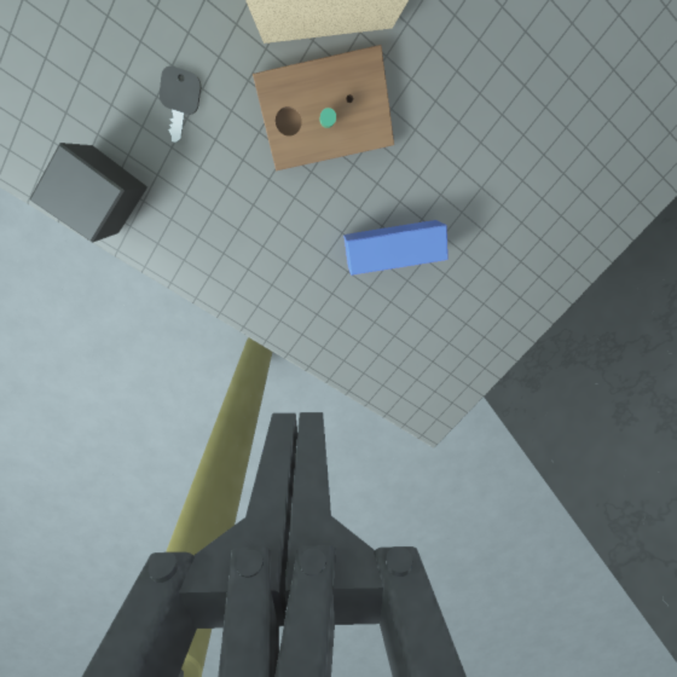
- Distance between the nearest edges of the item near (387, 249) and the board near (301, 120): 5 centimetres
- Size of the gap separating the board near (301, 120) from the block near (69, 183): 9 centimetres
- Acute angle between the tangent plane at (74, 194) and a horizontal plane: 0°
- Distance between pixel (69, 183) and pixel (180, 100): 9 centimetres
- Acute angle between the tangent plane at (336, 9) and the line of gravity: 0°
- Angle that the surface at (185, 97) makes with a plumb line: 90°
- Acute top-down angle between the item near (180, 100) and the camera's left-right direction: 74°
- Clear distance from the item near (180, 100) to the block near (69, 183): 4 centimetres
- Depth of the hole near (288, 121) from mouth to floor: 1 centimetre
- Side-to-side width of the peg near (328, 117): 1 centimetre
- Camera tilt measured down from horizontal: 67°
